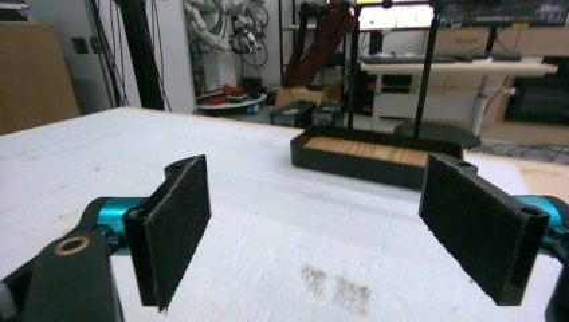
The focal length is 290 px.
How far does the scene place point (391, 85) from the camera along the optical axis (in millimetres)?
2435

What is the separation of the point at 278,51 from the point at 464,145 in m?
2.83

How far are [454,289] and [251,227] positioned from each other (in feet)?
0.53

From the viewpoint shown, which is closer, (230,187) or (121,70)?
(230,187)

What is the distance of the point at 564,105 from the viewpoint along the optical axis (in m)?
2.01

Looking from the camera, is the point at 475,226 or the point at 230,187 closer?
the point at 475,226

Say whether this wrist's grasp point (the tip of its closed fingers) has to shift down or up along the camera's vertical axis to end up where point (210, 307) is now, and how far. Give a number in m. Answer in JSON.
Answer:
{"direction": "down", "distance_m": 0.089}

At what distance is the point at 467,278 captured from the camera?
0.21 meters

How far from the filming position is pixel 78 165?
1.324 feet

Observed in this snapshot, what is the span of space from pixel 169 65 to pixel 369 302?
258.8 cm

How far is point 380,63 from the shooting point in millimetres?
1444

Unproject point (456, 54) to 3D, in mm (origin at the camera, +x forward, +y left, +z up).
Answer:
(1543, -921, 567)

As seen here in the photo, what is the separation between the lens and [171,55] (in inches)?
94.34

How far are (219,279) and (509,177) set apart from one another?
35.1 cm

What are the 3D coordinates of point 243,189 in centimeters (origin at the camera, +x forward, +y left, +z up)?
(32.7, 4.5, -3.3)

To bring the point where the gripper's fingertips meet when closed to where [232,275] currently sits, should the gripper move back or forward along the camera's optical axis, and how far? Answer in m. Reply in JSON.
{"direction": "forward", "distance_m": 0.100}

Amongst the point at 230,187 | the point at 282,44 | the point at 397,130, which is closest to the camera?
the point at 230,187

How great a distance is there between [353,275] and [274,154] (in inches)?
9.27

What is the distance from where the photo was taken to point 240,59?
3636 mm

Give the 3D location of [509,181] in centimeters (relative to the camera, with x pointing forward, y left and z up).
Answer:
(33.7, -26.2, -2.5)

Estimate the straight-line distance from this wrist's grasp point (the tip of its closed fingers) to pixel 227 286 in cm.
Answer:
13.2

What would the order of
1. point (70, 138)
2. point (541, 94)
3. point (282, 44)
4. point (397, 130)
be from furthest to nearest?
1. point (282, 44)
2. point (541, 94)
3. point (397, 130)
4. point (70, 138)

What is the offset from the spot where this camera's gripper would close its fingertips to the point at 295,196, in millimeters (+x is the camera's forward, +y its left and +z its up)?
(198, -4, -32)

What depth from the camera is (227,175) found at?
0.36 meters

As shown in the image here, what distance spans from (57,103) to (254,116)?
5.601ft

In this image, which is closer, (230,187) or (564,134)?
(230,187)

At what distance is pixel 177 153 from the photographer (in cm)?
43.1
